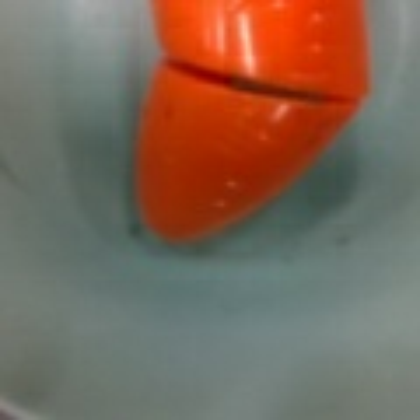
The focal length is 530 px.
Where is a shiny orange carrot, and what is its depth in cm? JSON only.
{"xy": [246, 96], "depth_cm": 8.0}
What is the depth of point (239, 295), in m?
0.119
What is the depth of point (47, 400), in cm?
8.9
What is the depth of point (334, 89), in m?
0.081
